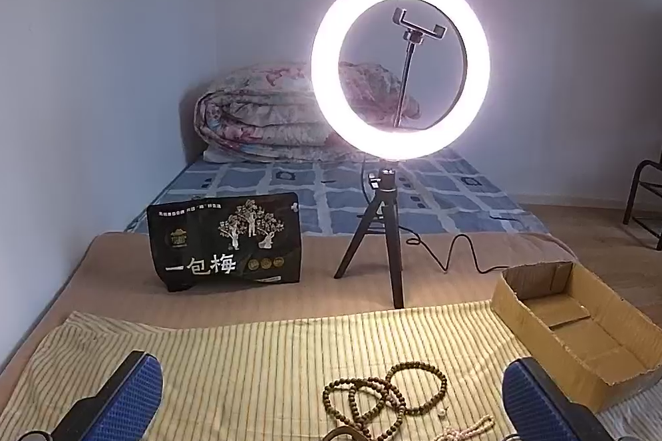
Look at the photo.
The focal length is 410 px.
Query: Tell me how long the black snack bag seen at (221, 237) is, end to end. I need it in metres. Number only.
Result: 0.233
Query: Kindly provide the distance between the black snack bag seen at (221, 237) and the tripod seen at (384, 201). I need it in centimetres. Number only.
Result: 24.8
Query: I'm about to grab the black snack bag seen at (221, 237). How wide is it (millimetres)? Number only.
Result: 120
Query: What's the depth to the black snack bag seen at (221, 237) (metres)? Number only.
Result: 0.605
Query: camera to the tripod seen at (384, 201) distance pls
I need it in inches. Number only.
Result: 23.4
